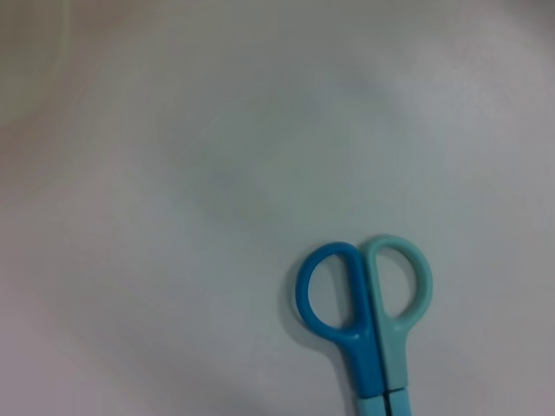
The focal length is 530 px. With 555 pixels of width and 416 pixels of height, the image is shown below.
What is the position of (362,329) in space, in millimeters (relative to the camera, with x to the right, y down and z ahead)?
(32, 42, 185)

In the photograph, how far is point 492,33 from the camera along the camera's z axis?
220 mm

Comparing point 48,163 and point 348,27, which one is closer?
point 48,163

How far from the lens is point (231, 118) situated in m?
0.192

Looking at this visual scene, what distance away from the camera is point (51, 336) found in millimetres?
171

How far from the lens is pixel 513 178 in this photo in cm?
21.4

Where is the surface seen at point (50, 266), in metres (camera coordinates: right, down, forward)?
(-0.072, 0.019, 0.174)

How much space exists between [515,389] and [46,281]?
175 mm

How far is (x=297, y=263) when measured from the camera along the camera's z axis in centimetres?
19.1

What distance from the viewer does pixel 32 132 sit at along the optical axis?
17.7 cm

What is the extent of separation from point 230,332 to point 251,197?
0.048 metres

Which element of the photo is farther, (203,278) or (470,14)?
(470,14)

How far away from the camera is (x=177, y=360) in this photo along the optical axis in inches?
7.02

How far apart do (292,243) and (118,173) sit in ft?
0.216

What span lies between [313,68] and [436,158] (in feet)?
0.195

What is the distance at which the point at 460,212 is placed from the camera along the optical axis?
20.7 centimetres

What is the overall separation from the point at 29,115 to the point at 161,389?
0.101 m

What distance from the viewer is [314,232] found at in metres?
0.193

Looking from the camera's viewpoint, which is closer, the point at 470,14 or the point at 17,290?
the point at 17,290

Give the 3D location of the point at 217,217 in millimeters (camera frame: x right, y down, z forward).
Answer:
(-19, 3, 187)
